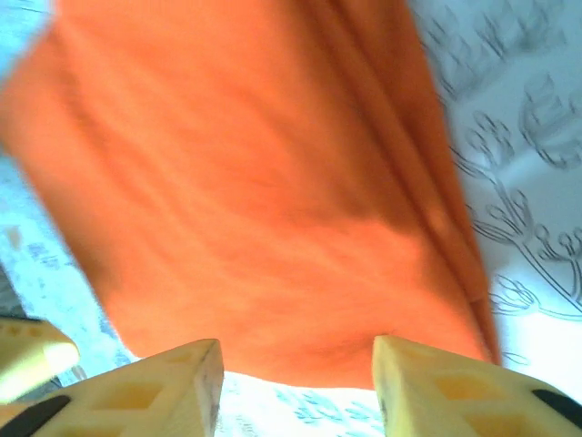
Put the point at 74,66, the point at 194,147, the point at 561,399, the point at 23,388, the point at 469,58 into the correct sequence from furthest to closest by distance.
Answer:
the point at 23,388 > the point at 74,66 > the point at 194,147 > the point at 469,58 > the point at 561,399

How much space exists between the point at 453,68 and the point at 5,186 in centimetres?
47.8

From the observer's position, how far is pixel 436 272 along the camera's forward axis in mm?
104

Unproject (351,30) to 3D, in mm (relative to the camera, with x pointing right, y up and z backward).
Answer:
(16, 53, -101)

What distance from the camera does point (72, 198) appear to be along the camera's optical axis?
22.1 centimetres

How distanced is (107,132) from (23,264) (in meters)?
0.424

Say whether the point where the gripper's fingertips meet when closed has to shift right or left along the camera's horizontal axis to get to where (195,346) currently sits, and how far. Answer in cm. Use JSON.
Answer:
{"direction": "left", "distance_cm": 2.5}

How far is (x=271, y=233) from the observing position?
13.4 cm

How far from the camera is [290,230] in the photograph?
0.419ft

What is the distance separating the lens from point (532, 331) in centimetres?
10.1

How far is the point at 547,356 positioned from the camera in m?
0.101

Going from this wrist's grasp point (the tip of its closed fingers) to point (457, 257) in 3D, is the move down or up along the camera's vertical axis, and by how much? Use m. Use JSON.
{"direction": "up", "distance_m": 0.024}

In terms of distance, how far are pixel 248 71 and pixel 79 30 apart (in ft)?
0.323

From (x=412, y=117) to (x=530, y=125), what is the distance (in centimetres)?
2.9

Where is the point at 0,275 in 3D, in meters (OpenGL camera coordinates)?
(-0.512, -0.100, -0.612)

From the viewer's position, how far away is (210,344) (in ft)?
0.277

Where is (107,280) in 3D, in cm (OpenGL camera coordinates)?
(-12.4, -4.2, -23.5)

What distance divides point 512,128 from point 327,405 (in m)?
0.146

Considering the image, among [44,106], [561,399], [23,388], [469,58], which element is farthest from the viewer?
[23,388]

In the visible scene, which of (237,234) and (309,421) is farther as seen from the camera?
(309,421)

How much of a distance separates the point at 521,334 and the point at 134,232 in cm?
18.2

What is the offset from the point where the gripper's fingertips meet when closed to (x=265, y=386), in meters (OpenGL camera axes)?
(-0.017, -0.060, -0.108)

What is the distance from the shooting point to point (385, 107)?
101 millimetres

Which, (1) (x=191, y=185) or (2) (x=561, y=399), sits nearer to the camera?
(2) (x=561, y=399)

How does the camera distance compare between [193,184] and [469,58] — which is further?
[193,184]

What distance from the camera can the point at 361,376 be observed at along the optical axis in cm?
14.4

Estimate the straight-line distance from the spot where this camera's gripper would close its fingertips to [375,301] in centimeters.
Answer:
3.9
